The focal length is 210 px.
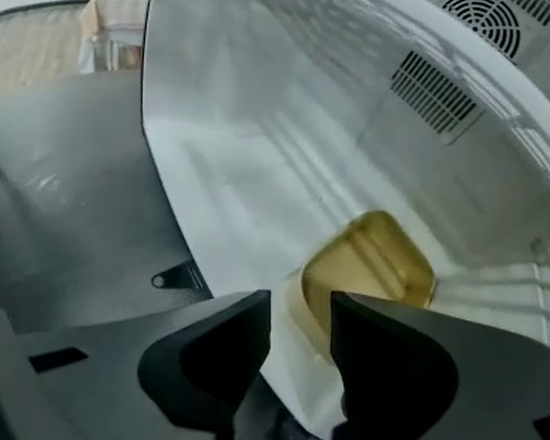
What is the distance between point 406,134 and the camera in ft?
0.63

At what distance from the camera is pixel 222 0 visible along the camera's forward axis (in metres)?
0.15

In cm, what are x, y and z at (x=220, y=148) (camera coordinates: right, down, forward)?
(-7.2, -9.0, 26.4)

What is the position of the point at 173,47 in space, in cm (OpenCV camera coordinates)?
(-11.5, -17.6, 17.5)

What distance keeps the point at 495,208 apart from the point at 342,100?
0.22 meters

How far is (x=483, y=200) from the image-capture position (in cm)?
15.1

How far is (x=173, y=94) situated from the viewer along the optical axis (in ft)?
0.74

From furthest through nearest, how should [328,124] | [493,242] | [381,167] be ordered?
1. [328,124]
2. [381,167]
3. [493,242]

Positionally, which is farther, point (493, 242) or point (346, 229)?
point (346, 229)

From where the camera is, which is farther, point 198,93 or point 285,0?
point 198,93

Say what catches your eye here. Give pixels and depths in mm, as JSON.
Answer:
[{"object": "amber container", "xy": [372, 257], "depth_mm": 249}]

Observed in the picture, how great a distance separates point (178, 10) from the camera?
0.465 feet

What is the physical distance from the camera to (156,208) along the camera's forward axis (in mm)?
258

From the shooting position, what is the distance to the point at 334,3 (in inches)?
6.99

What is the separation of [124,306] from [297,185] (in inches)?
9.57

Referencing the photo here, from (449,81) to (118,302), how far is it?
0.40 meters

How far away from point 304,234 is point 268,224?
4.4 cm

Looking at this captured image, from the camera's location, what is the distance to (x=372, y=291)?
0.764 ft
